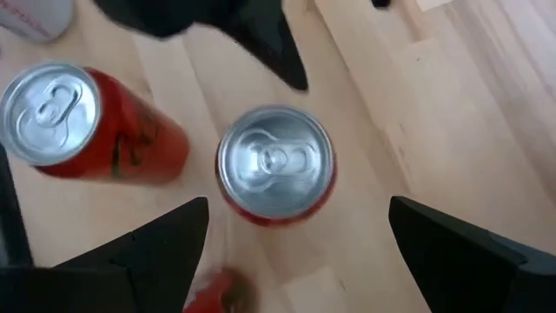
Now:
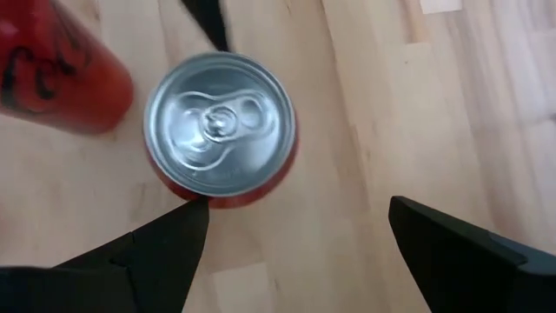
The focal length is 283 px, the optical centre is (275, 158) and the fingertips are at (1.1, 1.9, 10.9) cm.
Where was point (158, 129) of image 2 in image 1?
[228, 167]
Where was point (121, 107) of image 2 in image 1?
[181, 159]
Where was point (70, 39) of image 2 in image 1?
[146, 118]
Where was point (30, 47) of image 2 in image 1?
[125, 131]
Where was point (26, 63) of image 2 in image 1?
[124, 142]
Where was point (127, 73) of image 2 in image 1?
[183, 130]
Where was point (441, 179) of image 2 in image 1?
[481, 161]
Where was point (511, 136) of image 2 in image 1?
[542, 103]
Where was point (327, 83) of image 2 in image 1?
[348, 96]
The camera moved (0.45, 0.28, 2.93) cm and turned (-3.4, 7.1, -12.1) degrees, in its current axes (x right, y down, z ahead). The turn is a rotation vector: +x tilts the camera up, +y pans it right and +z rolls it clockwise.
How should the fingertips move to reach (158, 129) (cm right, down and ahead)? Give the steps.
In image 1: (228, 167)
Lens distortion: small
Corrected for the turn = (228, 167) rotated by (3.4, -7.1, 12.1) degrees = (192, 136)
Parallax in x = 192 - 158 = 34 px
Pixels from centre = 192 - 275 = -83 px
Depth = (focal length · move right - pixels from centre · move ahead) / parallax = (283 · 0.45 - (-83) · 2.93) / 34 = (127.35 - (-243.19)) / 34 = 370.54 / 34 = 10.9 cm
Right of the camera = (x - centre x) · depth / focal length = (158 - 275) · 10.9 / 283 = -4.5 cm
Down from the camera = (y - centre y) · depth / focal length = (129 - 158) · 10.9 / 283 = -1.1 cm
Offset = (right, down, depth) - fingertips = (-4.5, -1.1, 10.9) - (1.1, 1.9, 10.9) = (-5.6, -3.0, 0.0) cm
If I closed now, would that point be between the fingertips? no
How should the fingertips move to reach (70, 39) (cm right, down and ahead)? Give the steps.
In image 1: (146, 118)
Lens distortion: small
Corrected for the turn = (146, 118) rotated by (3.4, -7.1, 12.1) degrees = (113, 65)
Parallax in x = 113 - 70 = 43 px
Pixels from centre = 113 - 275 = -162 px
Depth = (focal length · move right - pixels from centre · move ahead) / parallax = (283 · 0.45 - (-162) · 2.93) / 43 = (127.35 - (-474.66)) / 43 = 602.01 / 43 = 14.0 cm
Right of the camera ≈ -10.3 cm
Down from the camera ≈ -6.0 cm
Offset = (right, down, depth) - fingertips = (-10.3, -6.0, 14.0) - (1.1, 1.9, 10.9) = (-11.4, -7.9, 3.1) cm
If I closed now, would that point be between the fingertips? no
